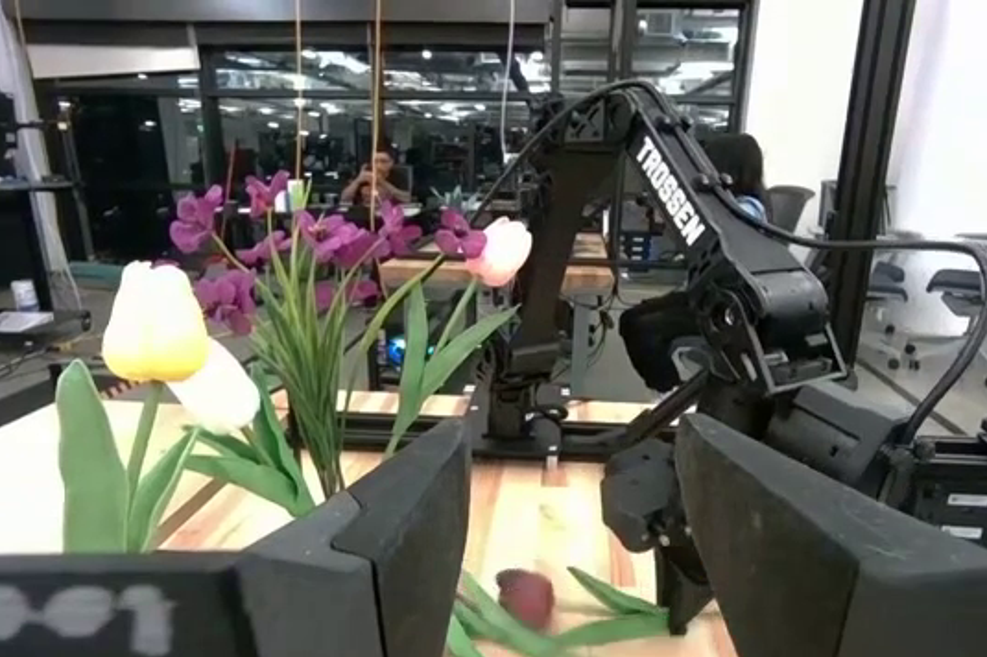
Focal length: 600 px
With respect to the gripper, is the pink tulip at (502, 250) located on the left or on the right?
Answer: It's left for the pink tulip at (502, 250).
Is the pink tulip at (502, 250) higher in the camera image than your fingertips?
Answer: Yes.
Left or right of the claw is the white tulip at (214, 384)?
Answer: I'm going with left.
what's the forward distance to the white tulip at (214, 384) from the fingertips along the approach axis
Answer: 0.173 m along the approach axis.
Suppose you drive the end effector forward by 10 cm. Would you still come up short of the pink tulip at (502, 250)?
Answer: Yes.
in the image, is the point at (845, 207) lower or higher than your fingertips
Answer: In the image, the point at (845, 207) appears higher than the fingertips.
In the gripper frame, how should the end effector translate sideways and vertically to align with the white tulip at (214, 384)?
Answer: It's 0.166 m to the left and 0.068 m down in the gripper's frame.
